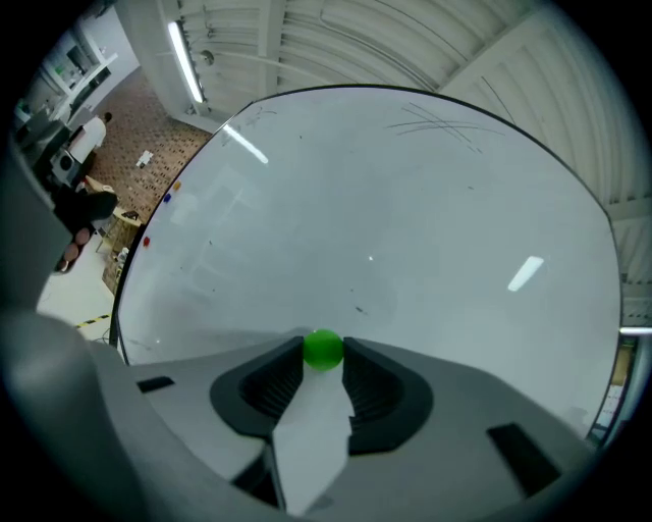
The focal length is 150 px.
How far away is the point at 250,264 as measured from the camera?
0.484 ft

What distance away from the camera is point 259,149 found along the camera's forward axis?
0.721 ft

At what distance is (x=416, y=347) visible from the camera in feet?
0.307

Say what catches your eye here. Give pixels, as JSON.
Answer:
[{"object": "magnet", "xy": [324, 350]}]

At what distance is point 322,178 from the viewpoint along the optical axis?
0.527ft

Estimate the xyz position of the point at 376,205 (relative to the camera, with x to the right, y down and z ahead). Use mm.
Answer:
(47, -50, 135)

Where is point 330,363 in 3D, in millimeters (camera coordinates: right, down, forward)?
(4, 78, 103)

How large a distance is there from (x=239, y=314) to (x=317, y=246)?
100 mm

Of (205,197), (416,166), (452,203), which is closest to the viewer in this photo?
(452,203)

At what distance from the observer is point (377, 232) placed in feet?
0.417

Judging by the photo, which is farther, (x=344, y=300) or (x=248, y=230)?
(x=248, y=230)

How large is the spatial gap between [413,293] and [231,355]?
0.596ft

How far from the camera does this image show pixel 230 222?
6.88 inches

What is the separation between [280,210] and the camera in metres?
0.159

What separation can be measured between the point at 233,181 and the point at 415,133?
10.77 inches

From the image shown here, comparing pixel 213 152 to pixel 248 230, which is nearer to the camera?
pixel 248 230

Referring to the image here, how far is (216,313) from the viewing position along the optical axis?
14.0cm

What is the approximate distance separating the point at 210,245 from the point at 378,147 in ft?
0.808
